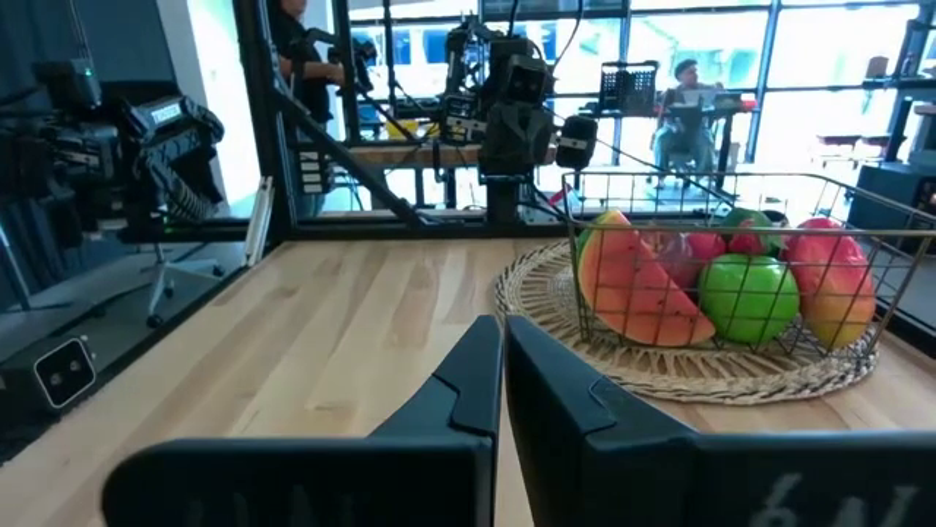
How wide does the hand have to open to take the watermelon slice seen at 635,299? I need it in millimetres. 66 millimetres
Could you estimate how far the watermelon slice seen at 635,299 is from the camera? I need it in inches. 15.9 inches
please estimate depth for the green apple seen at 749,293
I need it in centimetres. 38.4 centimetres
